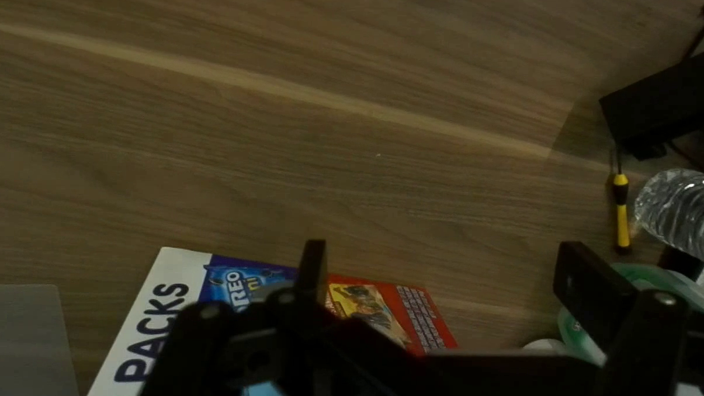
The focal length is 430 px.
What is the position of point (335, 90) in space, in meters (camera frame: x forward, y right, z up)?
(0.321, -0.012, 0.080)

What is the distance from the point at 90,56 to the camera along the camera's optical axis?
0.295 m

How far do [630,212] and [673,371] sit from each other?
363mm

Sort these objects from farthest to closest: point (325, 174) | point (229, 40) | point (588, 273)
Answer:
point (325, 174)
point (229, 40)
point (588, 273)

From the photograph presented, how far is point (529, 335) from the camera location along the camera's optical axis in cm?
44.3

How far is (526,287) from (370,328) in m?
0.368

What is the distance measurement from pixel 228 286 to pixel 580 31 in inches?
13.00

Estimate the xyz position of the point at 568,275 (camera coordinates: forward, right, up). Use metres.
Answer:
(0.150, 0.076, -0.028)

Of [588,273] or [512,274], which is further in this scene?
[512,274]

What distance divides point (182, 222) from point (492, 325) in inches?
12.32

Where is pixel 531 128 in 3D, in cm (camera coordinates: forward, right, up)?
(34.9, 14.8, 5.7)

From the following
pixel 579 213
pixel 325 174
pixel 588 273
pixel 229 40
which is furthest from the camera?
pixel 579 213

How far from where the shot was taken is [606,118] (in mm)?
325

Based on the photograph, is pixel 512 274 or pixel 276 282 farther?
pixel 512 274

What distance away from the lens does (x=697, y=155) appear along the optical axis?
370 millimetres

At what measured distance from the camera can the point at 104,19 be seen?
286 mm

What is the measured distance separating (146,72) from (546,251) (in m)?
0.370

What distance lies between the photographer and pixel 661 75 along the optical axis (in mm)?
301

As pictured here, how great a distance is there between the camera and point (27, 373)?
0.400 meters

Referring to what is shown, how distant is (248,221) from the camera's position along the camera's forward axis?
35.9 centimetres

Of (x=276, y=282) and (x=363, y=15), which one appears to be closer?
(x=363, y=15)

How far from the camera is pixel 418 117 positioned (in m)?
0.336

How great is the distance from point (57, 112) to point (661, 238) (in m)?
0.499
